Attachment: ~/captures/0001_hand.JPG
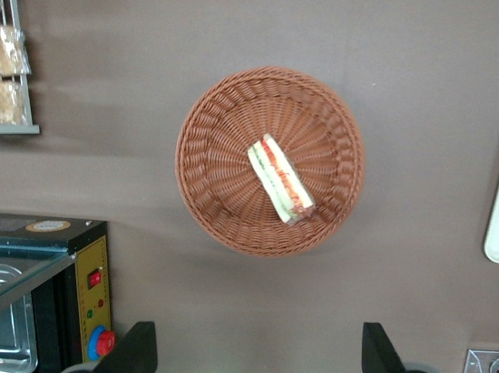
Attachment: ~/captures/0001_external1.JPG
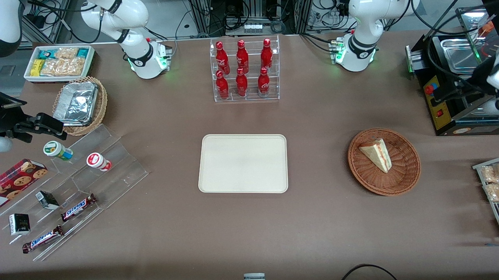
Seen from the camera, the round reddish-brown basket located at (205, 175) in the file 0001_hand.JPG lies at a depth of 587 mm.
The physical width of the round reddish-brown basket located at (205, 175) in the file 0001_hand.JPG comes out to 291 mm.
